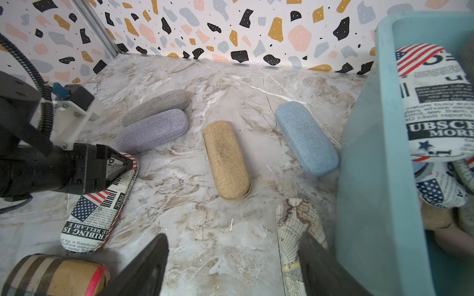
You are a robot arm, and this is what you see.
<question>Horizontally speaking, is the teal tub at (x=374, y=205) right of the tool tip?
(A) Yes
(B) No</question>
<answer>(A) Yes</answer>
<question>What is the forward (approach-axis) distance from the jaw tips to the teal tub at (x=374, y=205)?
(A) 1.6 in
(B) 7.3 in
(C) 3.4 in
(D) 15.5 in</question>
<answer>(A) 1.6 in</answer>
